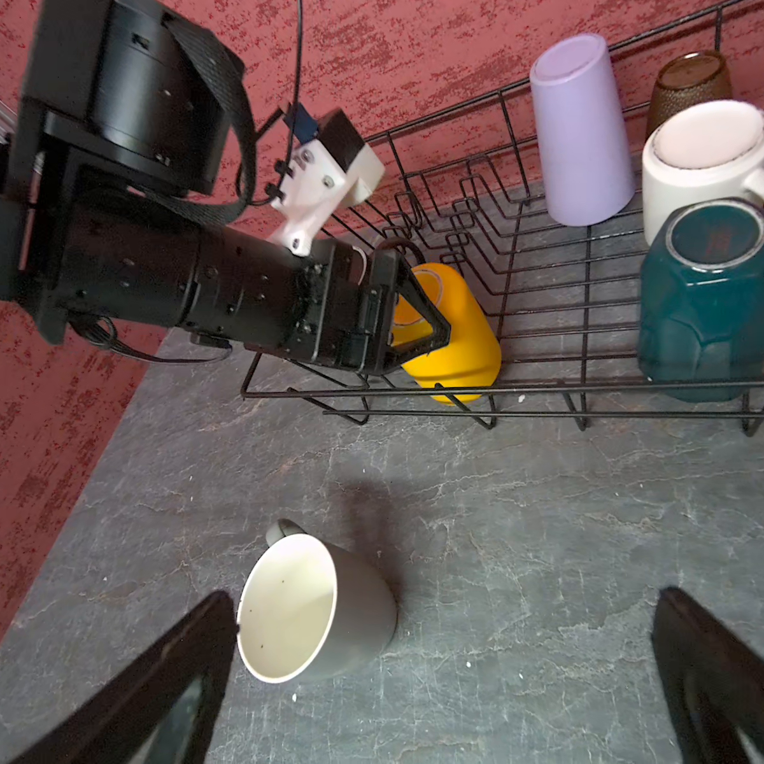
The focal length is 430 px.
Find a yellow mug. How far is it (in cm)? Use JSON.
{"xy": [464, 364], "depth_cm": 34.5}
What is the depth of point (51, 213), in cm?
17.7
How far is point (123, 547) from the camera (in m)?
0.535
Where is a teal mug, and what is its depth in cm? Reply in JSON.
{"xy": [714, 272], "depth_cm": 22.4}
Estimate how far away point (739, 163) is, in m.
0.288
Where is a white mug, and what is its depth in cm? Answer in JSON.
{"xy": [706, 157], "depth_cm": 29.9}
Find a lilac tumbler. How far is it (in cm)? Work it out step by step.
Location: (579, 113)
Endpoints: (537, 136), (624, 124)
Size in pixels = √((624 - 537)² + (136 - 124)²) = 88 px
Actual size ≈ 7.3 cm
Distance = focal length × actual size / size in pixels = 430 × 7.3 / 88 = 35.7 cm
